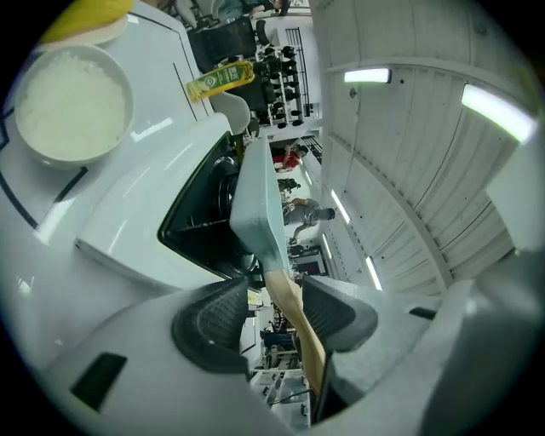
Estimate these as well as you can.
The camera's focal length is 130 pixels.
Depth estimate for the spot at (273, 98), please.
1.36 meters
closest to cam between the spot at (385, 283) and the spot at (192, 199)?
The spot at (192, 199)
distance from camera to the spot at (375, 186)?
2.13 meters
